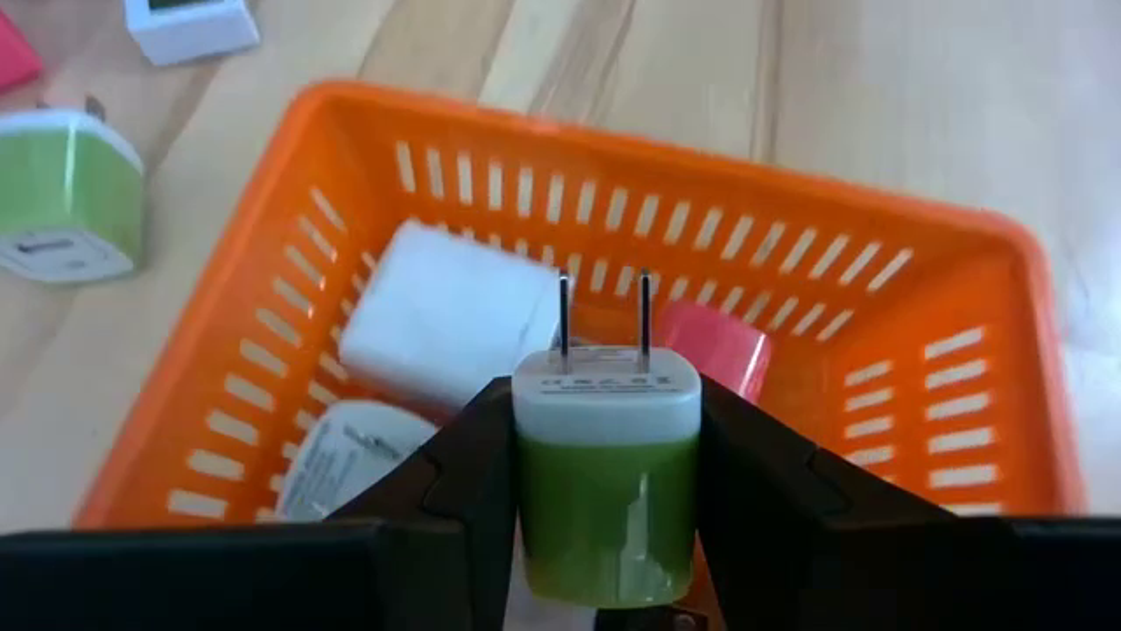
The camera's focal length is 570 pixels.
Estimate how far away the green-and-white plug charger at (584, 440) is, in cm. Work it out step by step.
True size ≈ 2.6 cm
Edge pixels: (518, 442), (695, 438)
Size in the image = √((695 - 518)² + (442 - 438)²) = 177 px
Distance = focal length · true size / size in the image = 570 · 2.6 / 177 = 8.4 cm
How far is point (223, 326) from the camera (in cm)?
10.3
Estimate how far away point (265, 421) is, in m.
0.116
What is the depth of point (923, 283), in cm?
12.7
